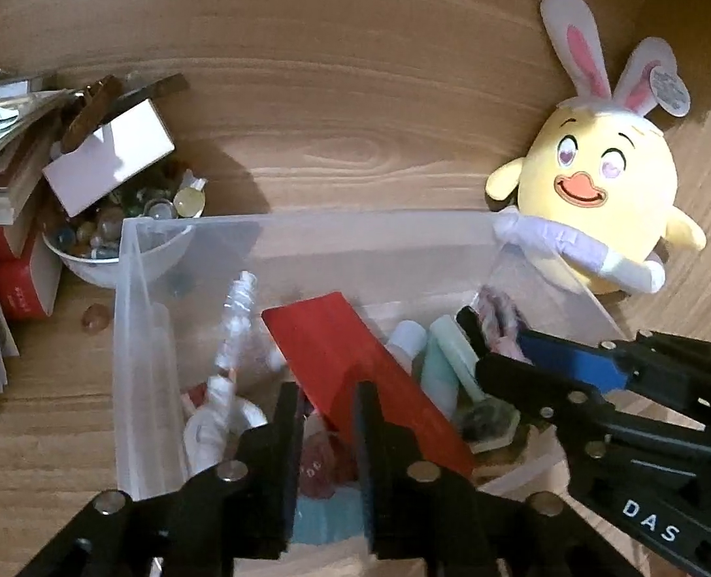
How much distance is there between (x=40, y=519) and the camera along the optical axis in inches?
4.79

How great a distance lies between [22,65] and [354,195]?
0.291m

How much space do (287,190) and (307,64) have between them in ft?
0.350

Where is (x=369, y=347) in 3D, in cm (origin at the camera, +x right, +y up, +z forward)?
(0.8, -3.2, 21.4)

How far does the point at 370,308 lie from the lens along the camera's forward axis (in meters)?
0.272

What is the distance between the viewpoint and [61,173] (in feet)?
0.544

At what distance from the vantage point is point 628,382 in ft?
0.458

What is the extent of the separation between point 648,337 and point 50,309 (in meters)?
0.327

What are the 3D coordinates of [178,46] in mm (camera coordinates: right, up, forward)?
(-113, 160, 209)

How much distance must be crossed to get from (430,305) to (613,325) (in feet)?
0.431

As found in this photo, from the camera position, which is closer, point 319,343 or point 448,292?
point 319,343

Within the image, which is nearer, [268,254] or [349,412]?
[349,412]

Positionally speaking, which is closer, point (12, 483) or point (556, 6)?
point (12, 483)

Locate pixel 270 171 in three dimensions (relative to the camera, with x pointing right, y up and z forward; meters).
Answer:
(-0.066, 0.093, 0.303)

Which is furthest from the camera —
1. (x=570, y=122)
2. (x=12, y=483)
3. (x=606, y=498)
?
(x=570, y=122)

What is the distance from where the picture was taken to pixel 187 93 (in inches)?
9.23

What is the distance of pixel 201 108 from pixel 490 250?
0.763 feet

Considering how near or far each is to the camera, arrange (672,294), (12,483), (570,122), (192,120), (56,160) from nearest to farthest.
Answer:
(12,483)
(56,160)
(192,120)
(570,122)
(672,294)

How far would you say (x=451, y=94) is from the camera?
30.9 cm

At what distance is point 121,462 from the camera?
0.094 m

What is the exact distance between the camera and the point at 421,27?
10.13 inches

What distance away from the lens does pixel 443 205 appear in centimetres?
39.4

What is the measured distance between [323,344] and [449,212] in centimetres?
11.6
